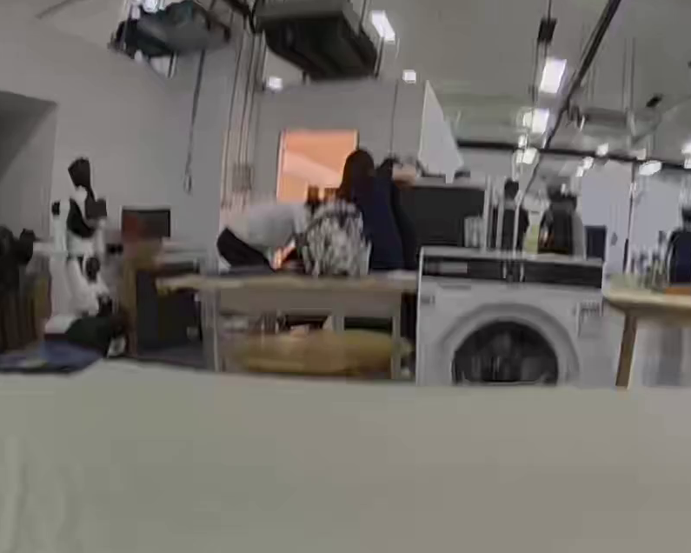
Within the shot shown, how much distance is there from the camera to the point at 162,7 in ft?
17.25

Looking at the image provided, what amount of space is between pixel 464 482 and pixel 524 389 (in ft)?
1.52

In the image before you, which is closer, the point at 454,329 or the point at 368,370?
the point at 454,329

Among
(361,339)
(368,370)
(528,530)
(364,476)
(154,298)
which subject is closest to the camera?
(528,530)

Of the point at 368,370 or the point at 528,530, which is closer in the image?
the point at 528,530

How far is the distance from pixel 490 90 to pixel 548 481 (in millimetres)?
8911

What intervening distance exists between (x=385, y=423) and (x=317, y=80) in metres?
6.79

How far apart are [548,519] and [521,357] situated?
1.10 meters

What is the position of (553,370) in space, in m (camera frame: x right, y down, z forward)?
(0.668, 0.301, 1.480)

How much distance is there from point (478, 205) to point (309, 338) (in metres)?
1.61

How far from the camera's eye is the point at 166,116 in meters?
6.41

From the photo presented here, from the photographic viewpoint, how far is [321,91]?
689.7 cm

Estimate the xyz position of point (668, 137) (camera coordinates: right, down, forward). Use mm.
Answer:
(5417, -2742, 7285)

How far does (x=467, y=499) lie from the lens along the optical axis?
1.794 ft

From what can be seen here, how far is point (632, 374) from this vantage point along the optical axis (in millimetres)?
1446

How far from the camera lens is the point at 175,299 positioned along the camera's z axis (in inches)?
165.33

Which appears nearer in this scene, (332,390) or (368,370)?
(332,390)

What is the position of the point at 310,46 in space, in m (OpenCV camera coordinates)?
(-0.580, -2.729, 5.710)

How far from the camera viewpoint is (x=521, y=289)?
1.46m

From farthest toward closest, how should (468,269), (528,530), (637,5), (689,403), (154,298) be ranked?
1. (637,5)
2. (154,298)
3. (468,269)
4. (689,403)
5. (528,530)

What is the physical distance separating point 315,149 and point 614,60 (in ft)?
18.38

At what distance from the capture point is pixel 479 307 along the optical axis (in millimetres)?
1506

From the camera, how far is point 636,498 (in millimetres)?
491
